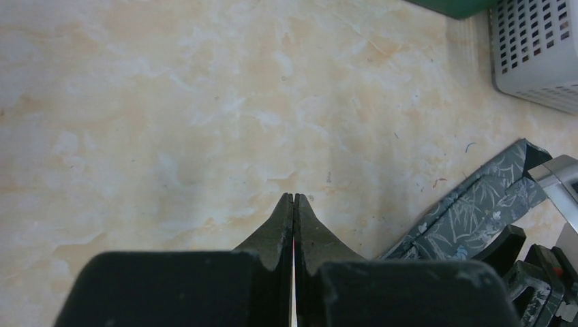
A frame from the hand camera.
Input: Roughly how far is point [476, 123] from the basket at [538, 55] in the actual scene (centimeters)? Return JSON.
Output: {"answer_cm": 8.8}
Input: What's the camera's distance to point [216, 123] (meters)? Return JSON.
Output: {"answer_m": 0.238}
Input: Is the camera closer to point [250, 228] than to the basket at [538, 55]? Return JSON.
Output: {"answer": true}
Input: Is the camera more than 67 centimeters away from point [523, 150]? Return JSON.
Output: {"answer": false}
